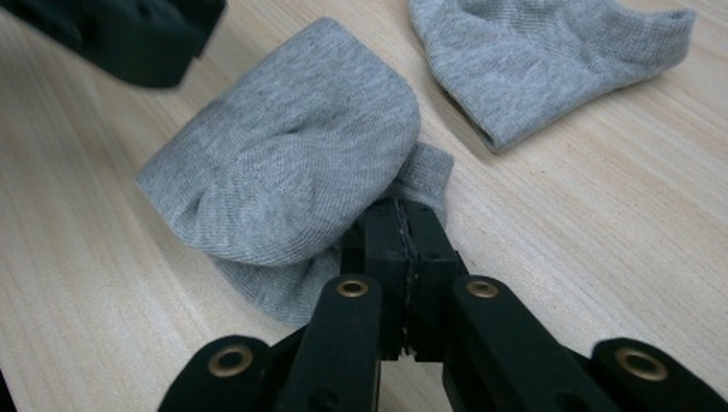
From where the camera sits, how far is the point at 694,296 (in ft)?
0.352

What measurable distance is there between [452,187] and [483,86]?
0.037m

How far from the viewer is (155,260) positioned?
0.118 m

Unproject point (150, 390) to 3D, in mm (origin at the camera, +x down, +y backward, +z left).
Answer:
(51, -102, 59)

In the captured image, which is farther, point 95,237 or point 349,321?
point 95,237

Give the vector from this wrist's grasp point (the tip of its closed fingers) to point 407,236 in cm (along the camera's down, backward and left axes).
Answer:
(0.0, 3.3, -0.1)

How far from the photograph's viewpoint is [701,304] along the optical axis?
106 mm

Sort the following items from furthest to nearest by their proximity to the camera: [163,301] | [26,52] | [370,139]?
[26,52], [163,301], [370,139]

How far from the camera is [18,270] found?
11.8 centimetres

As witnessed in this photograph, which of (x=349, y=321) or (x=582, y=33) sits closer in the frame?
(x=349, y=321)

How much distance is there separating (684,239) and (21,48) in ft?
0.856

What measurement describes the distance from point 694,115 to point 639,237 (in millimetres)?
56

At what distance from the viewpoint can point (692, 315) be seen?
0.105 m

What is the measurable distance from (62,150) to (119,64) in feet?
0.276

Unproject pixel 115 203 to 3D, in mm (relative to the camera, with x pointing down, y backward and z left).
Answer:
(-1, -127, 84)

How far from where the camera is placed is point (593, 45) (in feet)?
0.426

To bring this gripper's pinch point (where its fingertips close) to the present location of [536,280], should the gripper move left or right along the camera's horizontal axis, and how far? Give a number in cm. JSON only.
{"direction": "right", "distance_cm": 4.3}

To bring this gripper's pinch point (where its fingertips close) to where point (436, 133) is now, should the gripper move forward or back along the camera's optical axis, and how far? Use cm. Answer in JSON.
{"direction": "forward", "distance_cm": 2.1}

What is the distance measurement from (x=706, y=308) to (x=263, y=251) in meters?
0.123

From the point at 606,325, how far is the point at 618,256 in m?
0.022

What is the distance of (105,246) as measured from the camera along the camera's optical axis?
120 millimetres

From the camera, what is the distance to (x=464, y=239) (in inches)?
4.61

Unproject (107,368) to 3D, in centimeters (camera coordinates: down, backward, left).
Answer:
(4.6, -10.5, 7.3)

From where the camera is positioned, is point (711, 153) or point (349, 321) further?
point (711, 153)

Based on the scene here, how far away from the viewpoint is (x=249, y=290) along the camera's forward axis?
0.321 ft

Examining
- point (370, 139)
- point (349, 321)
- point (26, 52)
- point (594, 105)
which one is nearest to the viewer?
point (349, 321)

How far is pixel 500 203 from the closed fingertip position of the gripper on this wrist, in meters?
0.038
